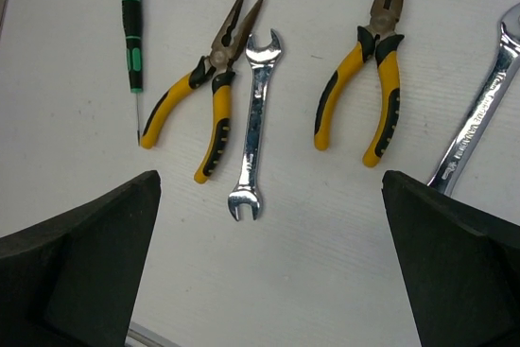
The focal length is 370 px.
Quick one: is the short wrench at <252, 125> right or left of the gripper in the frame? Left.
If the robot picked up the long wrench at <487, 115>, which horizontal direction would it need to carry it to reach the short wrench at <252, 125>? Left.
